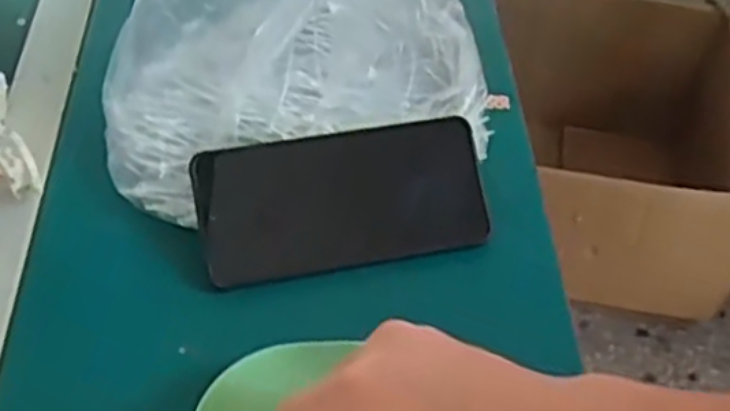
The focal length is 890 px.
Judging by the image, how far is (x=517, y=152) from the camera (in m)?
0.56

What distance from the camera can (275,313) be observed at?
19.02 inches

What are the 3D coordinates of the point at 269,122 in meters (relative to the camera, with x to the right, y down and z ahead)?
(-0.057, -0.050, 0.531)

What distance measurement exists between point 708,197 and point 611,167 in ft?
1.65

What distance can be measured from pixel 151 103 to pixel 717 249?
930 mm

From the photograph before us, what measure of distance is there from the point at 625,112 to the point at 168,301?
4.222 feet

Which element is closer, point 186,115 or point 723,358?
point 186,115

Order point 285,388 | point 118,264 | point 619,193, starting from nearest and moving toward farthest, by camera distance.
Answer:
point 285,388 → point 118,264 → point 619,193

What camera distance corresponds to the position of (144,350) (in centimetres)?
46.0

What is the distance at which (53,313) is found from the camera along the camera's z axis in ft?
1.54

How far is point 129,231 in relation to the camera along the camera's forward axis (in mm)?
502

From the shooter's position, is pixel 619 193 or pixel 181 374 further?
pixel 619 193

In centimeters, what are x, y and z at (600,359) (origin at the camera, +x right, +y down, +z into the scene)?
(37.0, 24.2, 140.9)

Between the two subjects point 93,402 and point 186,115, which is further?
point 186,115

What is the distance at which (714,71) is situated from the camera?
4.998 feet

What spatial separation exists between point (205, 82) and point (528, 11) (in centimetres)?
103.3

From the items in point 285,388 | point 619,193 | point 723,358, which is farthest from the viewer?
point 723,358

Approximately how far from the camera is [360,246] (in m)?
0.51

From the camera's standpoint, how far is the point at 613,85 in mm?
1573

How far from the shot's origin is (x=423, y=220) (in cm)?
51.6

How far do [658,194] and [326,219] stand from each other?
79.4 cm

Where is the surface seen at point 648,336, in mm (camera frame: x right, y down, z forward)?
(440, 204, 1395)

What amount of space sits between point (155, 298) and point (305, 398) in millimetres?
163
